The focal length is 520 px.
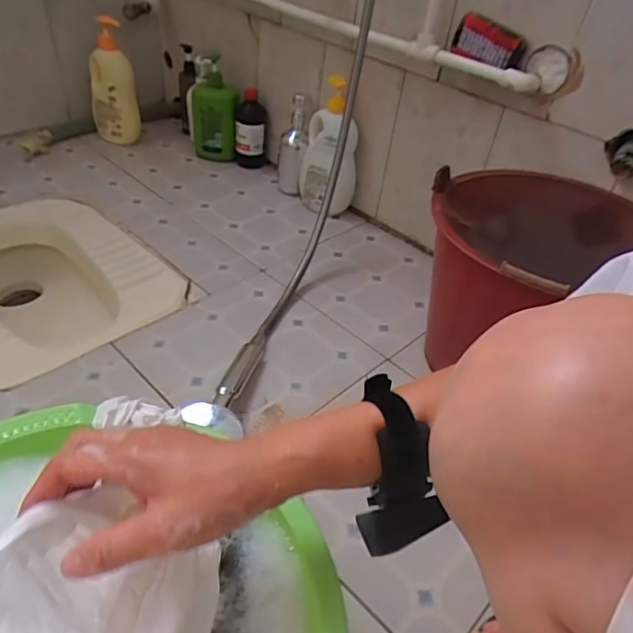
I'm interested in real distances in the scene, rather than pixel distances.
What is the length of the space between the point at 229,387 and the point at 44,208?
0.63 meters

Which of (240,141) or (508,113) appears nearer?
(508,113)

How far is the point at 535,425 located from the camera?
0.19m

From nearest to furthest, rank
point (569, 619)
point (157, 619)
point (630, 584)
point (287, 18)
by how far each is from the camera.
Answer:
point (630, 584) < point (569, 619) < point (157, 619) < point (287, 18)

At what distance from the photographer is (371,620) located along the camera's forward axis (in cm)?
52.5

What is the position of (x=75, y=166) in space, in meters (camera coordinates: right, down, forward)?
(-0.535, -0.332, 1.163)

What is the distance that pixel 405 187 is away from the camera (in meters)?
1.05

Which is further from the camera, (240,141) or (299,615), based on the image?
(240,141)

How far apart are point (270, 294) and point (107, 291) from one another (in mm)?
285

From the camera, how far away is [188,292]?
890 mm

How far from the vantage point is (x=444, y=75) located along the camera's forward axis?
0.81m

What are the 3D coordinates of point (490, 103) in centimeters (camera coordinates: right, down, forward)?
(27.1, -33.1, 81.3)

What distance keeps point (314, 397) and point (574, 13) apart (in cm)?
65.8

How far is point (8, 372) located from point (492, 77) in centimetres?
80.7

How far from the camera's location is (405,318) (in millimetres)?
903

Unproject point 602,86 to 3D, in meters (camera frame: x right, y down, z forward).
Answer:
(0.391, -0.314, 0.717)

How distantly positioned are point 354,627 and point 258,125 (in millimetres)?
990

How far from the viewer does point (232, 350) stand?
0.81m

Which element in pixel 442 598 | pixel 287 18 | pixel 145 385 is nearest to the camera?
pixel 442 598

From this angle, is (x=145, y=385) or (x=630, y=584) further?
(x=145, y=385)

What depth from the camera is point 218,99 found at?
3.685 feet

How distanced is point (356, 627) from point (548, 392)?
43.2 centimetres

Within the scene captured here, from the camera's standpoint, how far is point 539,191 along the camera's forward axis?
795 millimetres
